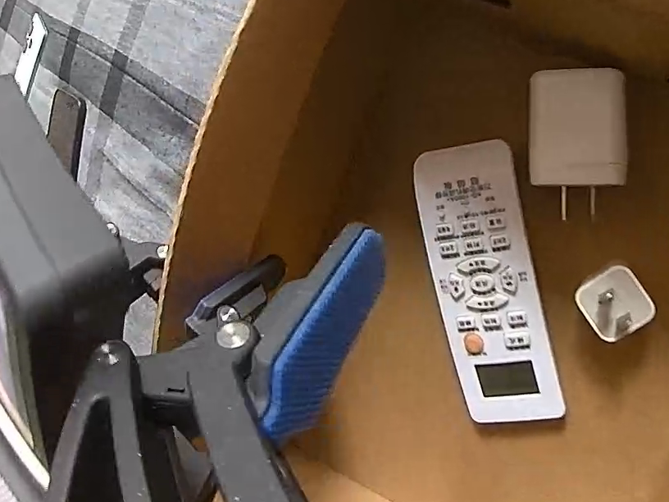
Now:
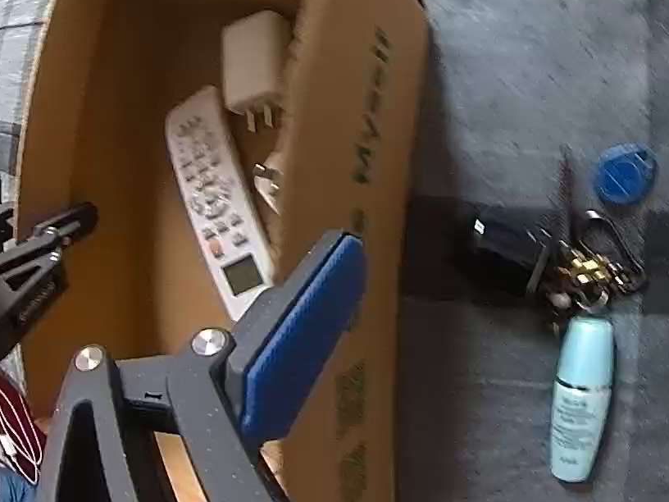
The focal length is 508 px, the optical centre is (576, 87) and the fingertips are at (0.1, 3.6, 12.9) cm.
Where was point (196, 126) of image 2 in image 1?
[473, 192]
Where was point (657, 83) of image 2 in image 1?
out of view
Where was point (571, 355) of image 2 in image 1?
out of view
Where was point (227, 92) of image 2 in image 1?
[537, 162]
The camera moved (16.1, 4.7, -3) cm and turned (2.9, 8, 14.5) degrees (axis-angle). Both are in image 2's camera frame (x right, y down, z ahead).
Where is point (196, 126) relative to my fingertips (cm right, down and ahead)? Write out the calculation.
Match in image 1: (473, 192)
Lens distortion: too large to triangulate
Depth ~ 23.3 cm
Right of the camera ~ -22.0 cm
Down from the camera ~ 2.3 cm
Offset = (right, down, depth) - fingertips = (-22.0, 2.3, 23.3) - (0.1, 3.6, 12.9) = (-22.1, -1.3, 10.4) cm
Between the fingers? no
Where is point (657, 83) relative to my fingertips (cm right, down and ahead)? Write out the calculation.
Match in image 1: out of view, so can't triangulate
Depth ~ 25.5 cm
Right of the camera = (x - centre x) * depth / focal length = (657 - 576) * 25.5 / 508 = 4.1 cm
Down from the camera = (y - centre y) * depth / focal length = (83 - 87) * 25.5 / 508 = -0.2 cm
Offset = (right, down, depth) - fingertips = (4.1, -0.2, 25.5) - (0.1, 3.6, 12.9) = (4.0, -3.8, 12.6) cm
Between the fingers? no
